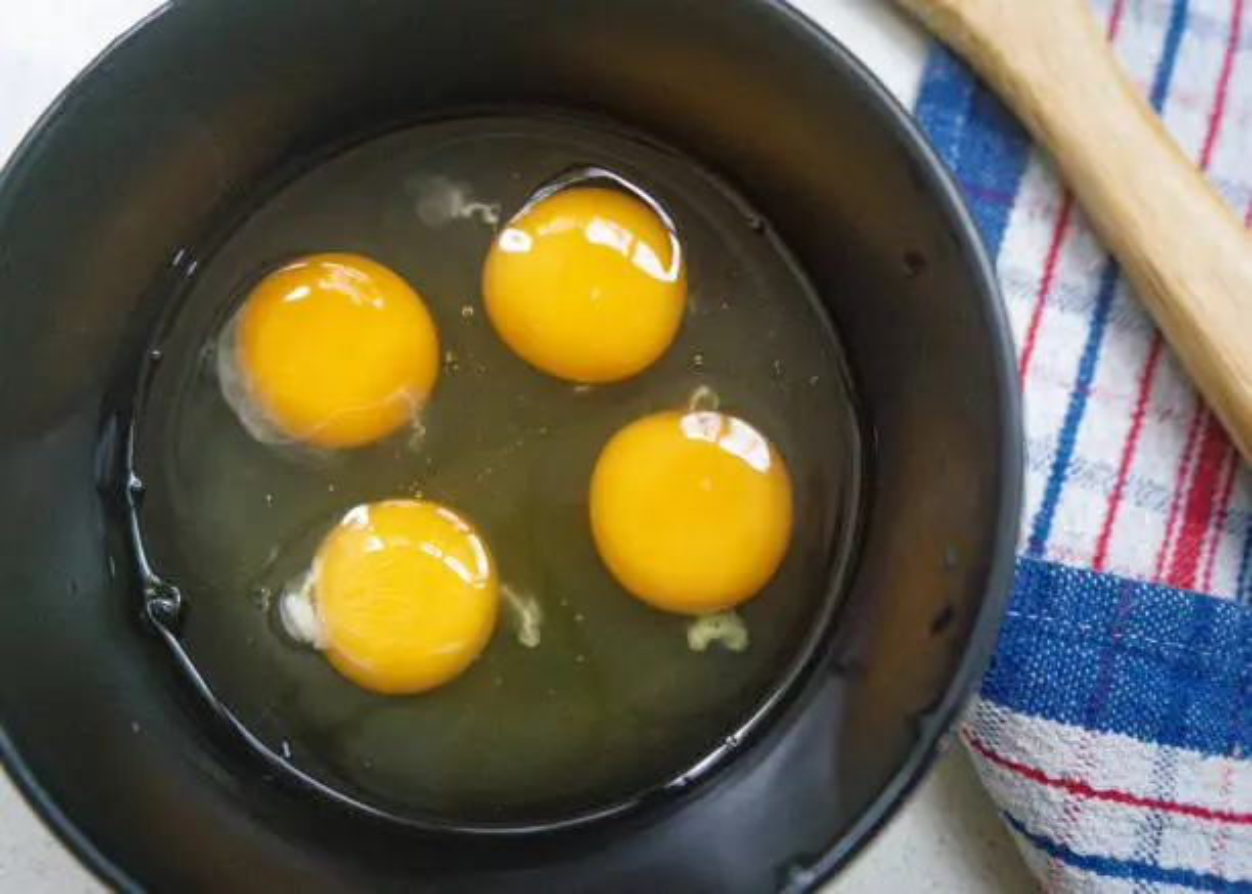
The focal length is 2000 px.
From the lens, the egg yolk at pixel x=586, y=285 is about 38.2 cm away.
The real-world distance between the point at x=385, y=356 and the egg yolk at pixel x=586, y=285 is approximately 4.1 cm.
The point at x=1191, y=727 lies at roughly 38.9 cm from the camera.
